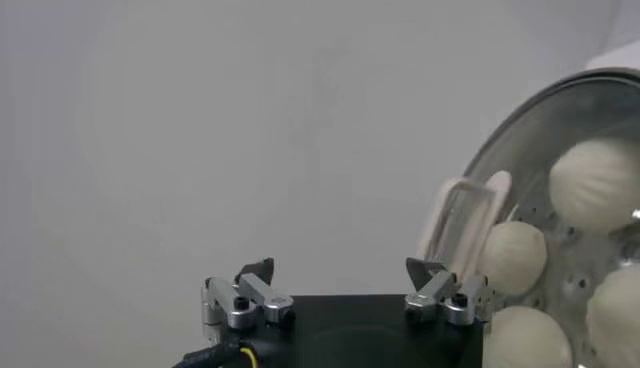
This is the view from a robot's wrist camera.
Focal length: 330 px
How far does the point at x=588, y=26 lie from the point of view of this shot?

55.9 centimeters.

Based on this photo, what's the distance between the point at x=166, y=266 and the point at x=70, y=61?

38.7 centimeters.

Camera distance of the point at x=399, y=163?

57.0 centimeters.

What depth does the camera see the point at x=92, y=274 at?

57.8 centimeters.

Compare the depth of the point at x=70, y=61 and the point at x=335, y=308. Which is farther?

The point at x=70, y=61.

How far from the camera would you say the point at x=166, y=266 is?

57.8 centimeters.

